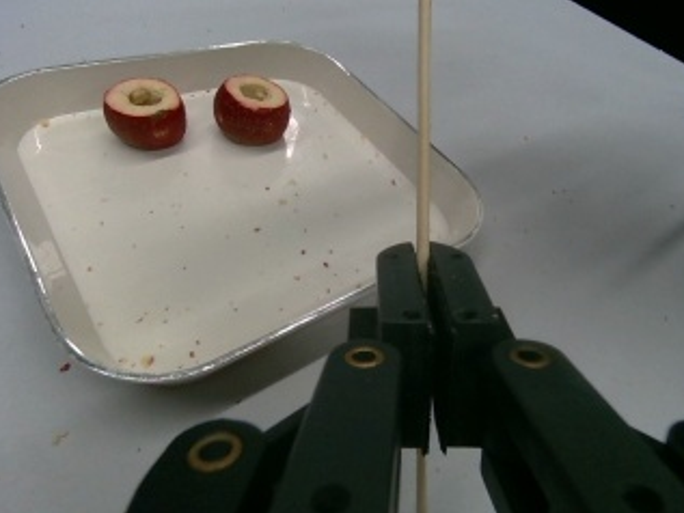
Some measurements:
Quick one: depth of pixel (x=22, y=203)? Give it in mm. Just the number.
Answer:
161
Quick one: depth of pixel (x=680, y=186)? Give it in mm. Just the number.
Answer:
250
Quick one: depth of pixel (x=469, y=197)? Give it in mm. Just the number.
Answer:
186
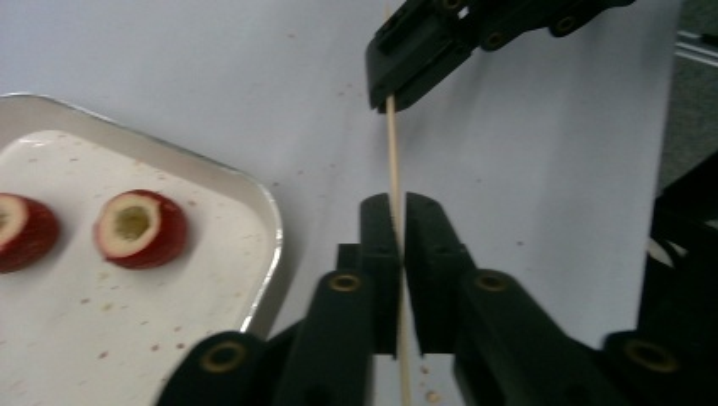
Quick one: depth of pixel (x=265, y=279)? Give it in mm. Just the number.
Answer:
135
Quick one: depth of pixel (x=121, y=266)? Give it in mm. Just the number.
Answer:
135
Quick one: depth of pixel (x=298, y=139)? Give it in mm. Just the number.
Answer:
172
